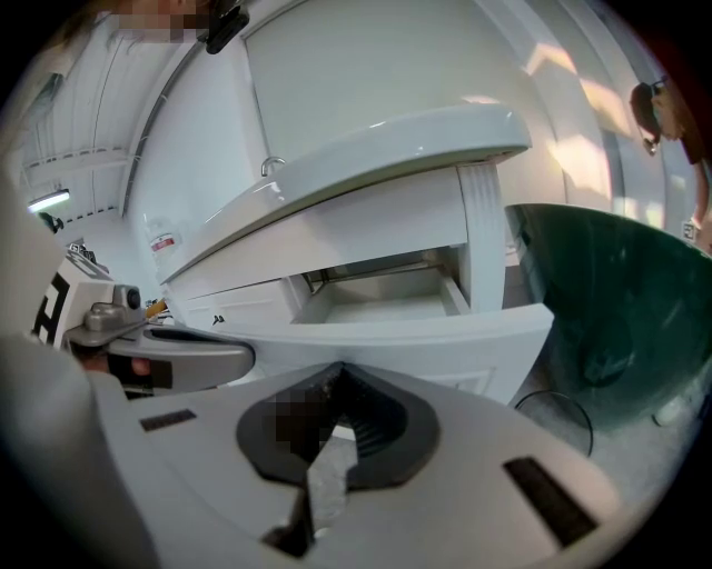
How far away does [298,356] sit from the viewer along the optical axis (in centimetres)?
11.6

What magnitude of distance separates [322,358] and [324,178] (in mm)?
165

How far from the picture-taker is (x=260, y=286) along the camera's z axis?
0.289 metres

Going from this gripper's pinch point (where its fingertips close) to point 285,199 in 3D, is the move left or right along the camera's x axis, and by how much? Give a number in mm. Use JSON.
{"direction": "left", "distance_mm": 68}

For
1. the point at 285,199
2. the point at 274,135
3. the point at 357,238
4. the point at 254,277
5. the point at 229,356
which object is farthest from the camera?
the point at 274,135

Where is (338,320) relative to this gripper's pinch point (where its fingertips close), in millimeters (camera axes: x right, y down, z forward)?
(-16, 19, 212)

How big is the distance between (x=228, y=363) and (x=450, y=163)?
0.262 meters

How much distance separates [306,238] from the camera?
8.82 inches

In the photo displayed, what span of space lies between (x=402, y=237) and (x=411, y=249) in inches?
0.73

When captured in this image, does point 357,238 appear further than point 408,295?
No

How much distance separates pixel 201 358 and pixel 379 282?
0.294 meters

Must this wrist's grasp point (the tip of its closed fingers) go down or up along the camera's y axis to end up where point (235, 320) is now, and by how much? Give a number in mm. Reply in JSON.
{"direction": "down", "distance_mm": 40}

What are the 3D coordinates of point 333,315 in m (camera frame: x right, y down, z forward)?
(-0.036, 0.065, 0.337)

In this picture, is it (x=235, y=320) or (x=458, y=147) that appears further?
(x=235, y=320)

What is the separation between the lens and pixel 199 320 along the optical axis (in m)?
0.441

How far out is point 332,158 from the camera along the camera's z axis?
14.3 centimetres

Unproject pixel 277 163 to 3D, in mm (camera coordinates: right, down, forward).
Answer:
(-264, -431, 503)

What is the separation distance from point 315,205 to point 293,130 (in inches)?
33.84

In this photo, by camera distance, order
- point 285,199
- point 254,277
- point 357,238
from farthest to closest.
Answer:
point 254,277
point 357,238
point 285,199

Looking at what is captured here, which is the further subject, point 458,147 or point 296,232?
point 296,232

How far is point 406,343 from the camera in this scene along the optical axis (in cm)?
9.9

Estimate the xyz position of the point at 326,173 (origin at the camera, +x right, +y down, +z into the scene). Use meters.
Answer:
(-0.024, -0.110, 0.151)

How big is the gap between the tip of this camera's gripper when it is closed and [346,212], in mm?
166

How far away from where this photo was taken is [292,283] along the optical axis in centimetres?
29.3

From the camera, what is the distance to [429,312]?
0.265 meters

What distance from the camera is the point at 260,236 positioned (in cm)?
24.0

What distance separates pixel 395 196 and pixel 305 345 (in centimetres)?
17.5
